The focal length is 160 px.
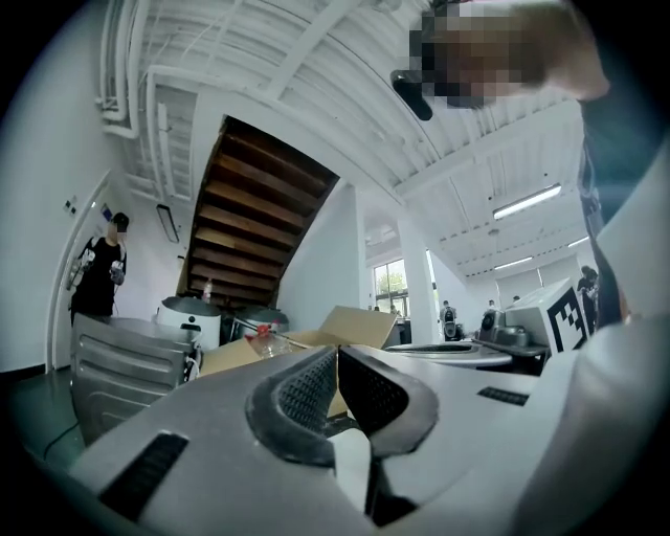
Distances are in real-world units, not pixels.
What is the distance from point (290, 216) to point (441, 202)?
2.128 m

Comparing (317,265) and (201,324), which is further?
(317,265)

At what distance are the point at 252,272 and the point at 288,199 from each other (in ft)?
3.620

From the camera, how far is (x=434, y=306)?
154.0 centimetres

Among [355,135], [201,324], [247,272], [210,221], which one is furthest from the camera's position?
[247,272]

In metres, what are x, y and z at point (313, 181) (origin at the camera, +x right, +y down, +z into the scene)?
(-0.242, -0.922, 1.575)

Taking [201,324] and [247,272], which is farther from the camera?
[247,272]

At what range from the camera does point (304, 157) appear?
56.33 inches

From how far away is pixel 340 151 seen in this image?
1220mm

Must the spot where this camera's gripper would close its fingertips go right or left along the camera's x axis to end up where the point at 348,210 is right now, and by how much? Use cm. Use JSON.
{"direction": "right", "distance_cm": 11.6}

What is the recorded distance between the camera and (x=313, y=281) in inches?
67.09

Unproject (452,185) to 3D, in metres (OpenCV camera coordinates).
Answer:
(1.538, -1.069, 1.665)

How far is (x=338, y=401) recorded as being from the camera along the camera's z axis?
22.70 inches

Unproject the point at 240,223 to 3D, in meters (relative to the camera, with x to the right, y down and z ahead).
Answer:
(-1.076, -0.488, 1.583)

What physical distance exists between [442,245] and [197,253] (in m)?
4.181

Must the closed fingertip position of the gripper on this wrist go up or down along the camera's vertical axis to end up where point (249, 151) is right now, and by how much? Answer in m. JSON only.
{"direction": "up", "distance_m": 1.140}

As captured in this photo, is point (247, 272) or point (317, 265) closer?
point (317, 265)

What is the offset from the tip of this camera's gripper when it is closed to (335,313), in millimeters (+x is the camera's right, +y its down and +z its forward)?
(-12, 322, 1122)

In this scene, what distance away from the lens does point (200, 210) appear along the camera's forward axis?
51.62 inches

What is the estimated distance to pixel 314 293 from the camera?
1.639 meters

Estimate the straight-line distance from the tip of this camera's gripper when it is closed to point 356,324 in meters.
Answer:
0.975

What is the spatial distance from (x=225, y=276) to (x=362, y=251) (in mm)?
1868

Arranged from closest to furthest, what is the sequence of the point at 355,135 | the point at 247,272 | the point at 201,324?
the point at 201,324, the point at 355,135, the point at 247,272

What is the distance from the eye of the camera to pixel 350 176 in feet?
4.798

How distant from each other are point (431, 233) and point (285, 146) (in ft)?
8.811

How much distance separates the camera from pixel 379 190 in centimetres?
160.3

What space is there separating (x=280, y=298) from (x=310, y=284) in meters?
0.844
